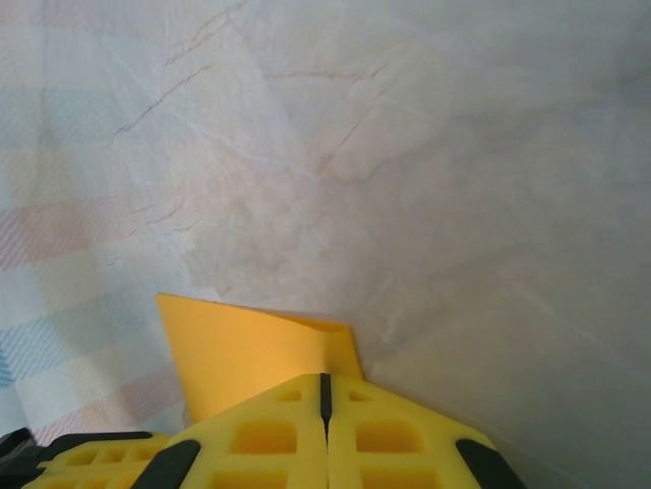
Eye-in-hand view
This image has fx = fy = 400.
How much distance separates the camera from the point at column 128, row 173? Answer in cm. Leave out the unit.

13.9

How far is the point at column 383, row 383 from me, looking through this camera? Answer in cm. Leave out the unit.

8.4

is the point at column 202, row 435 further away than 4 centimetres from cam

yes

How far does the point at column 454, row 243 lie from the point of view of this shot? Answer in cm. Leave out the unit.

6.6

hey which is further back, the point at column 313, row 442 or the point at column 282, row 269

point at column 282, row 269

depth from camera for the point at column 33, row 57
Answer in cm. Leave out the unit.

17.2

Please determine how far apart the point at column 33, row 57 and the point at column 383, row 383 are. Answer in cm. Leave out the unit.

19.8

